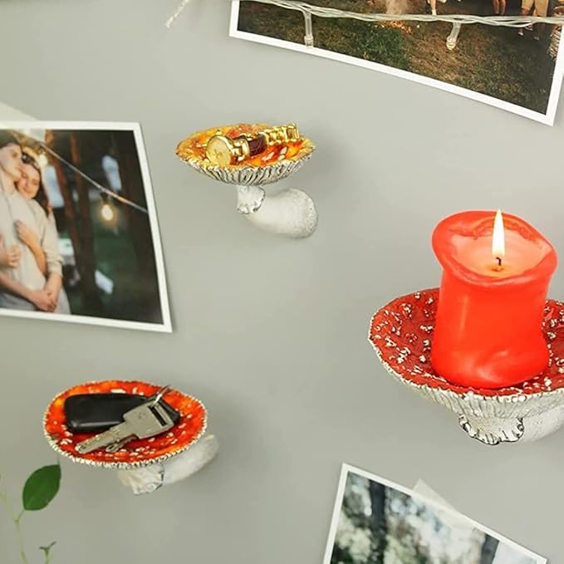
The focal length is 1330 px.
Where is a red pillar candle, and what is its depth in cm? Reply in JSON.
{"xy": [491, 299], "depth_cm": 65.4}
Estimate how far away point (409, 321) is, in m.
0.728
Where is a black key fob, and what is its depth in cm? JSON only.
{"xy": [104, 410], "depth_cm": 86.5}
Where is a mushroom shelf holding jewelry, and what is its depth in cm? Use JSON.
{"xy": [257, 170], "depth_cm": 74.0}
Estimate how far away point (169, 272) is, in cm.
90.0
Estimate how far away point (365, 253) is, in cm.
81.9
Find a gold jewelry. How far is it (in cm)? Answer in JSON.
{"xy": [247, 144], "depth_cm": 74.8}
